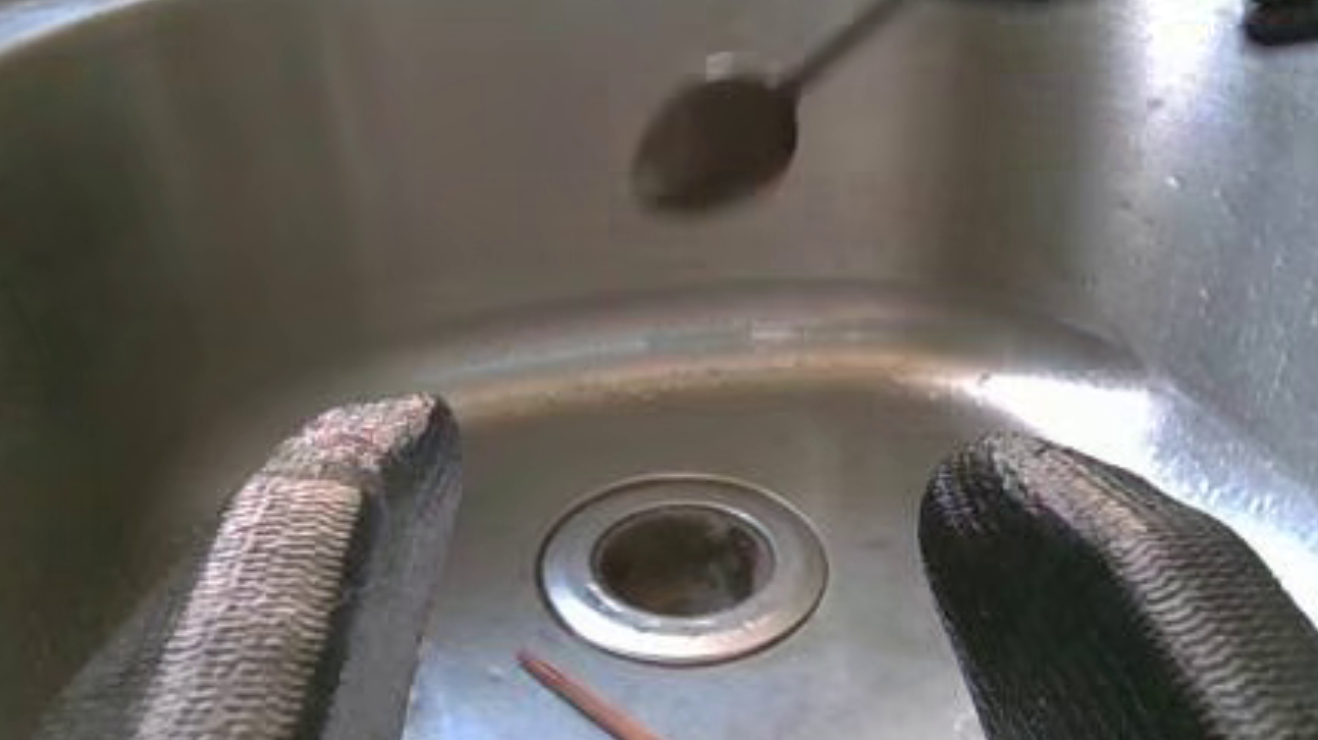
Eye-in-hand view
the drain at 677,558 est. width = 10.1 cm
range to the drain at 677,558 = 46.1 cm
